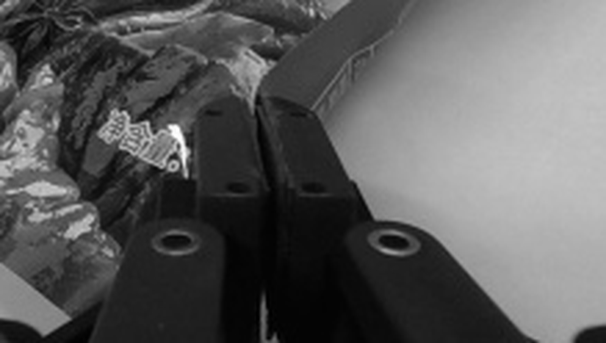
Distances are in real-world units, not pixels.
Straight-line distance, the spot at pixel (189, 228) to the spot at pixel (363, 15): 8.6 centimeters.
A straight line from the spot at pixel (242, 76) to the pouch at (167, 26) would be 2.9 centimeters long.
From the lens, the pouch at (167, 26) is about 13.8 centimeters away.
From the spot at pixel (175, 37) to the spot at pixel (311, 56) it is 3.2 centimeters.
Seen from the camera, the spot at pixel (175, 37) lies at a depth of 13.3 centimeters.
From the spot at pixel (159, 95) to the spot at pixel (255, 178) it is 4.9 centimeters.
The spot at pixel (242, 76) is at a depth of 12.2 centimeters.
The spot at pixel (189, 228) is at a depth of 7.3 centimeters.
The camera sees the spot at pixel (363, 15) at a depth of 14.2 centimeters.
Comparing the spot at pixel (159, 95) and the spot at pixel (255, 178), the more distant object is the spot at pixel (159, 95).
